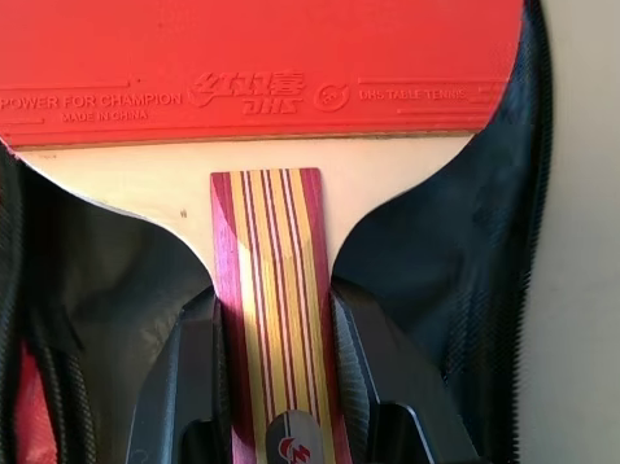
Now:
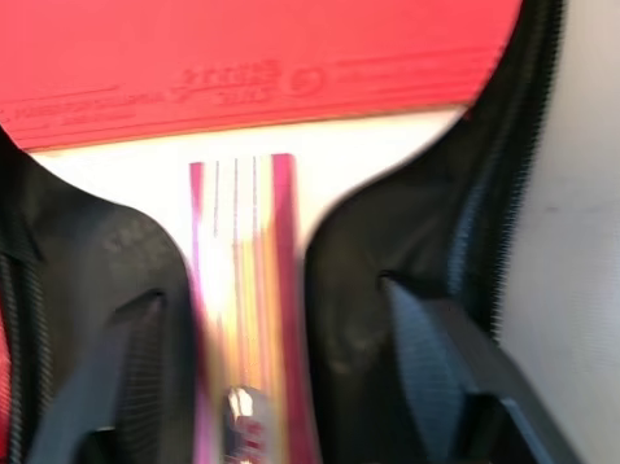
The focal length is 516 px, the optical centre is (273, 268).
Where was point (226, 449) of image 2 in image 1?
out of view
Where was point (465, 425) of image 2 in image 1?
on the gripper
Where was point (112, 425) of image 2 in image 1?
on the gripper
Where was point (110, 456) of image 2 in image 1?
on the gripper
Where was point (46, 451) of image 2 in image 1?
on the gripper
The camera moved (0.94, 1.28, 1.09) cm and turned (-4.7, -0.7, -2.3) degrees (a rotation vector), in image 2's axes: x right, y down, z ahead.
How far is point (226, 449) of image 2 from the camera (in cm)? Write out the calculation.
Same point in image 1: out of view, so can't triangulate
Depth by eye ≈ 12.7 cm
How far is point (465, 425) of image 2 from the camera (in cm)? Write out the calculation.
Same point in image 1: it moves with the camera, so can't triangulate
Depth by eye ≈ 9.6 cm
